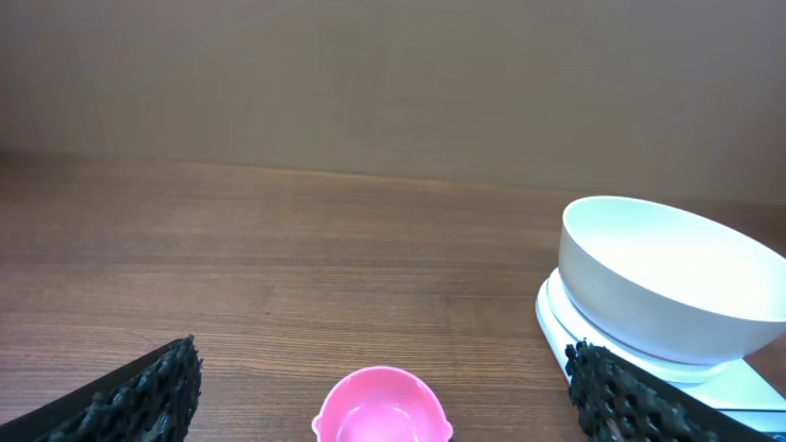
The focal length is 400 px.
Input: Along the gripper's pointing direction, would the pink scoop lie beyond a 1.9 in advance?
Output: Yes
Input: How much should the hand move in the plane at right angles to the fingers to point right at the pink scoop (inches)? A rough figure will do.
Output: Left by 0 in; down by 6 in
Input: How far laterally do the gripper fingers have to travel to be aligned with the white bowl at (676, 283) (inches)? A rough figure will do.
Output: Right by 10 in
Input: Along the direction of approach, how far does the white bowl at (676, 283) lie ahead of the tips (inches)? A rough figure will do.
Output: 9 in
